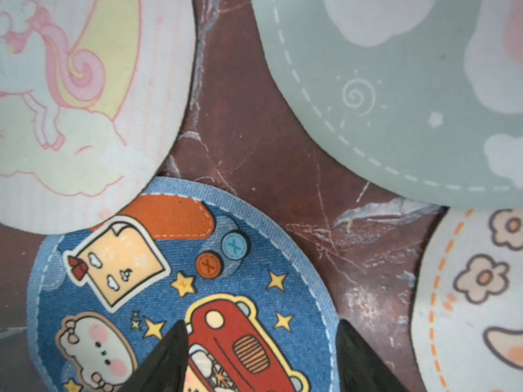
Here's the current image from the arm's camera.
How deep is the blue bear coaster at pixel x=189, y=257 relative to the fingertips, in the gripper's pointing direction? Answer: 1.2 in.
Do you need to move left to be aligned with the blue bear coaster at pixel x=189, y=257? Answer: Yes.
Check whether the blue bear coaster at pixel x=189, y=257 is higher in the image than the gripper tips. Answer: Yes.
